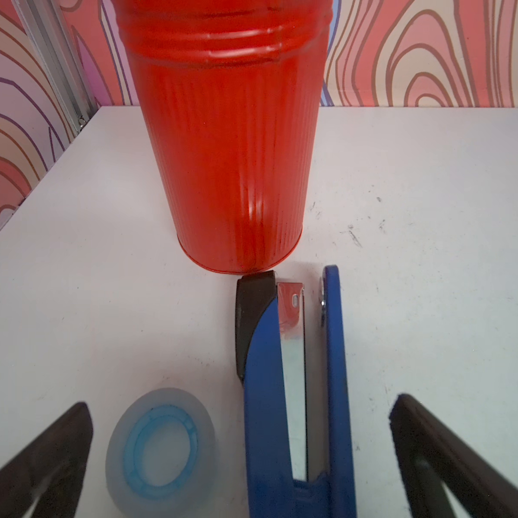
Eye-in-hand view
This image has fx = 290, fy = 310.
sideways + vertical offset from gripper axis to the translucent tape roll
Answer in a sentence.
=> Move 0.034 m to the left and 0.061 m down to align with the translucent tape roll.
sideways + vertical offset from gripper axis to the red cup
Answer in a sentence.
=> Move 0.001 m to the left and 0.100 m up to align with the red cup.
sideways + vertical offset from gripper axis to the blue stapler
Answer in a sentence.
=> Move 0.022 m to the right and 0.045 m down to align with the blue stapler.
